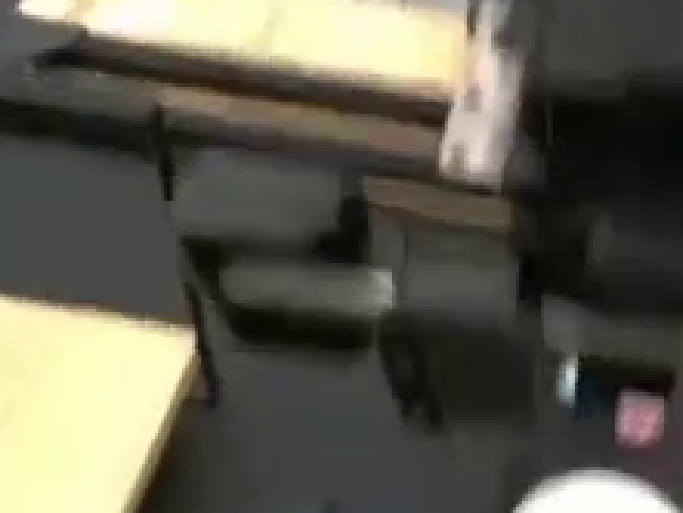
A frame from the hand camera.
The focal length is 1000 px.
Camera distance of pixel [20, 199], in centimeters?

59.2 centimeters.

how far is pixel [502, 316] from pixel [54, 134] in real life
I need it in centimeters.

49.7 centimeters.

Has pixel [455, 149] got more than 30 centimeters of space between it and the camera? Answer yes or no.

Yes.

